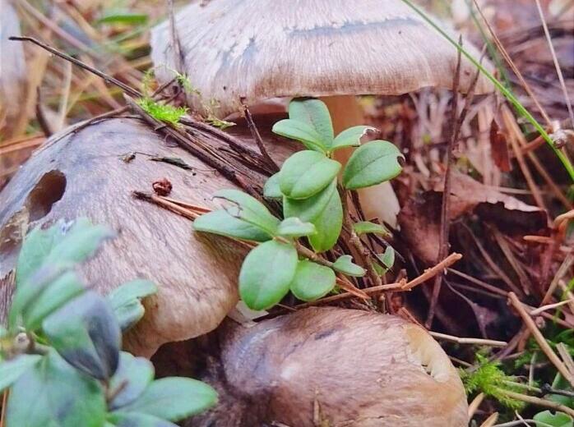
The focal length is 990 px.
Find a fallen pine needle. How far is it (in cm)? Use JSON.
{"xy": [540, 338], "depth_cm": 28.4}
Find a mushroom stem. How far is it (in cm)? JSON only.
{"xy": [368, 195], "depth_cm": 32.3}
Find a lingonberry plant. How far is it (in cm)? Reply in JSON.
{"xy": [304, 210], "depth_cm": 24.3}
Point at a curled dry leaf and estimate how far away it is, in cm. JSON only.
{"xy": [463, 204], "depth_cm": 33.0}
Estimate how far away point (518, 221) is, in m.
0.33
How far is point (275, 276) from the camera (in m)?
0.23
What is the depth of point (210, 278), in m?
0.24
